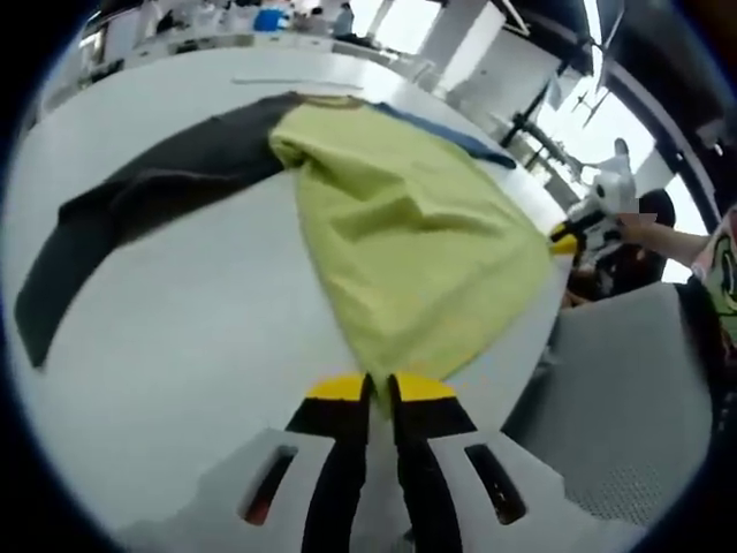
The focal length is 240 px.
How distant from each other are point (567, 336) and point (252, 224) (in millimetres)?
328

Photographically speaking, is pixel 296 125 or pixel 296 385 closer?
pixel 296 385

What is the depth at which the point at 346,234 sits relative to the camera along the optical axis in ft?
0.552

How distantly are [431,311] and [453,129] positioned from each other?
51.0 centimetres

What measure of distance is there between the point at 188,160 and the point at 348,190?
148 mm

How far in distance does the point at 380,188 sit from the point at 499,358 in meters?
0.166

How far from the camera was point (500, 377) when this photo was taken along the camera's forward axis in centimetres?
15.9

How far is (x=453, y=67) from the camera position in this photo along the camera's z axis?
9.200ft

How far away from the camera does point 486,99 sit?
10.725 ft

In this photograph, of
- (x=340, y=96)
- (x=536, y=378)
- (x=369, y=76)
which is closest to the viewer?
(x=536, y=378)

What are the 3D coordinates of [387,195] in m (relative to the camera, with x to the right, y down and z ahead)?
(0.007, -0.060, 0.188)

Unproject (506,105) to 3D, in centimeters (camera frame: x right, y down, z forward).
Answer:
(223.3, -289.8, 311.6)

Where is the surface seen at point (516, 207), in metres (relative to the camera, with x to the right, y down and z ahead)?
(0.228, -0.105, 0.350)

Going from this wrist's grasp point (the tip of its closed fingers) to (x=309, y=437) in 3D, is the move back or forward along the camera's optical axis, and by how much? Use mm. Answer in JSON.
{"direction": "back", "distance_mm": 64}

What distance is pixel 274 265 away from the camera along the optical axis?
5.43 inches

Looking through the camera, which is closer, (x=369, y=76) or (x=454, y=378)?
(x=454, y=378)

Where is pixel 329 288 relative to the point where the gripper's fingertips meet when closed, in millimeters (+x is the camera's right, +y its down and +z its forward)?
(-26, -40, 20)

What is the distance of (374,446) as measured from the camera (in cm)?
10.5

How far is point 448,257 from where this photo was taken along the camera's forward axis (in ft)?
0.662

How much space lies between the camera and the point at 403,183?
0.625 feet

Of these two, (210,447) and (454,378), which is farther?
(454,378)

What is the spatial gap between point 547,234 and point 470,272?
0.282 meters

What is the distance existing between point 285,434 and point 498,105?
4.837 metres

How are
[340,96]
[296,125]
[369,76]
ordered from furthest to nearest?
1. [369,76]
2. [340,96]
3. [296,125]

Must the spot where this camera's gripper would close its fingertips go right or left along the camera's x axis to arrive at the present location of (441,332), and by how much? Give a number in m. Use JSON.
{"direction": "right", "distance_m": 0.045}

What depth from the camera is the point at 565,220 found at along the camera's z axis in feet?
1.073

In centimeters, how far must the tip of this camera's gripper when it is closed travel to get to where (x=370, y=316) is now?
3.1
